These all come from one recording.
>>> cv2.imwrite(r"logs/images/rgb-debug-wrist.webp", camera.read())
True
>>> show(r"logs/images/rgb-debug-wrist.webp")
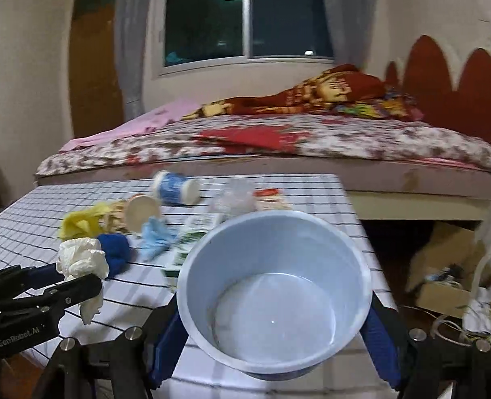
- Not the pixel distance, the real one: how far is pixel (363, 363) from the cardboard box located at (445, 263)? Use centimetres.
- 90.2 centimetres.
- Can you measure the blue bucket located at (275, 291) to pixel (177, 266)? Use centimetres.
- 16.6 centimetres.
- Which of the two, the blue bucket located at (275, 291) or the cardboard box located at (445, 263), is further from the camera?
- The cardboard box.
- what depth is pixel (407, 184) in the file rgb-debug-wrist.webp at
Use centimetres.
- 63.7 centimetres.
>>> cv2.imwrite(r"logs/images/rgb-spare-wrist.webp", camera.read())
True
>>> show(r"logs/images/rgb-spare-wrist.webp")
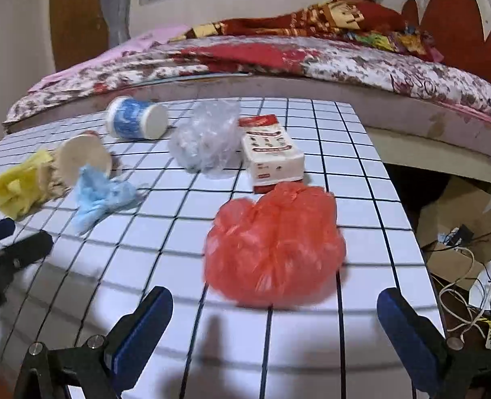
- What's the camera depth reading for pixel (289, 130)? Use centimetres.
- 33.3 centimetres.
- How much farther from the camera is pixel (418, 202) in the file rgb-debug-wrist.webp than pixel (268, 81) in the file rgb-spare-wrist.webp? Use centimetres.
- 17.4 centimetres.
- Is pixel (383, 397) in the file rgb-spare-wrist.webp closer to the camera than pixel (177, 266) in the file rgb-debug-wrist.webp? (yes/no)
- Yes.
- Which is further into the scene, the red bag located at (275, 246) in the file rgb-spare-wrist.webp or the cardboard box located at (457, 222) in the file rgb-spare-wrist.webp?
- The cardboard box.
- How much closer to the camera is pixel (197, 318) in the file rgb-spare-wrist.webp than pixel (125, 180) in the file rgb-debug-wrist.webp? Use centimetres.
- 61.7 centimetres.
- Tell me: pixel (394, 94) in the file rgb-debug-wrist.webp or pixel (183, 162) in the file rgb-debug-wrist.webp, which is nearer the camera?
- Pixel (183, 162) in the file rgb-debug-wrist.webp.
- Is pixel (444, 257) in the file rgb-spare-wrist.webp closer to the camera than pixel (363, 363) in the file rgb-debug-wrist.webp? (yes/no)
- No.
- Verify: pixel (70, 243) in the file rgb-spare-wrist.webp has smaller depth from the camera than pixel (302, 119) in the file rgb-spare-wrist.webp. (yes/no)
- Yes.
